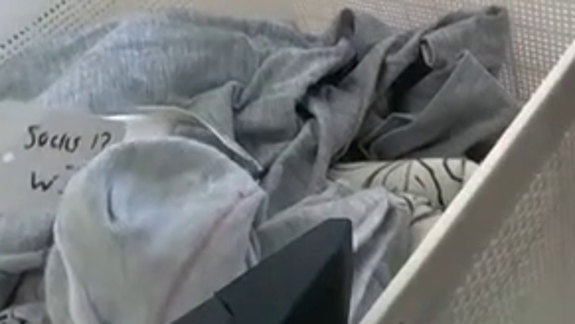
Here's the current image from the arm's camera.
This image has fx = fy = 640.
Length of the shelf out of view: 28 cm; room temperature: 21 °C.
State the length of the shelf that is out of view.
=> The shelf is 28 cm long.
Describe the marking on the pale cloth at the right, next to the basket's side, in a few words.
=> dark curved lines
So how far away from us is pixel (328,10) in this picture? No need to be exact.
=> 39 cm
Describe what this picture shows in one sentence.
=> Grey fabric items lie crumpled in a light-coloured basket with small holes in its sides, with a handwritten label at the left and a dark gripper part at the bottom.
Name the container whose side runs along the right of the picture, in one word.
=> Basket
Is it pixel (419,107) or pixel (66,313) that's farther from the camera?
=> pixel (419,107)
